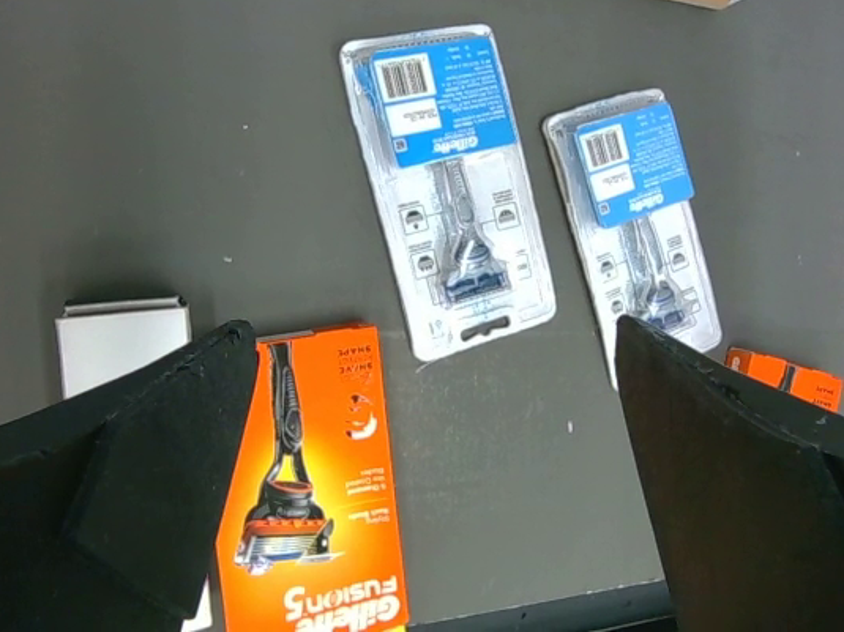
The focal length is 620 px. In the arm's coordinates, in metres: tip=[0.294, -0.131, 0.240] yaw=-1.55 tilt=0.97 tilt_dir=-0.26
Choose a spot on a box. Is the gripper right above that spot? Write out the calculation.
Box: at (311, 560)
Spot straight below the gripper: (296, 306)
Error right in the image ≈ 0.006 m
Error up in the image ≈ -0.140 m
Image right, in the arm's axes = (cos(yaw), sin(yaw)) = (cos(-1.55), sin(-1.55)) = (0.021, -1.000)
Image up, in the arm's axes = (-sin(yaw), cos(yaw)) = (1.000, 0.021)
Move = error right × image right + error up × image up = 0.006 × (0.021, -1.000) + (-0.140) × (1.000, 0.021) = (-0.140, -0.009) m
New position = tip + move = (0.294, -0.131) + (-0.140, -0.009) = (0.154, -0.140) m
Length of the move = √((-0.140)² + (-0.009)²) = 0.140 m
Lined up (within 0.02 m)? 0.140 ≥ 0.02, so no
